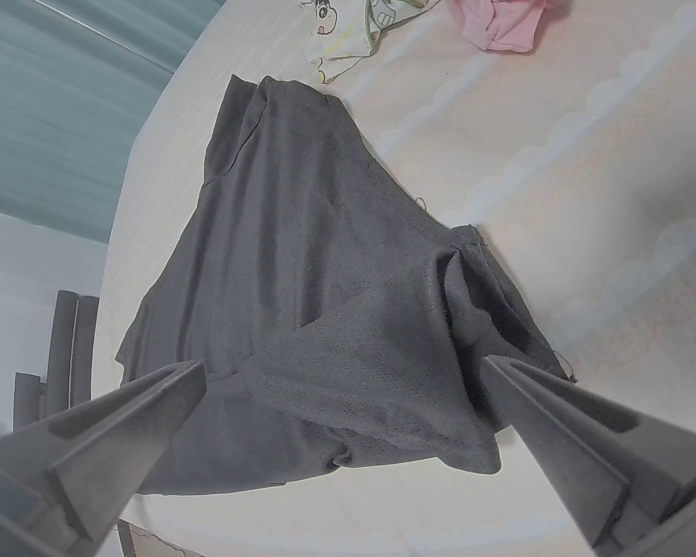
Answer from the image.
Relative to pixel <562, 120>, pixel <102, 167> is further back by one hundred forty-three centimetres.
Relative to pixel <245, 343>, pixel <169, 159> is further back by thirty-one centimetres.
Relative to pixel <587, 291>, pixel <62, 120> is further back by one hundred five centimetres.
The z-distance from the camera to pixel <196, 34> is one hundred seven centimetres.
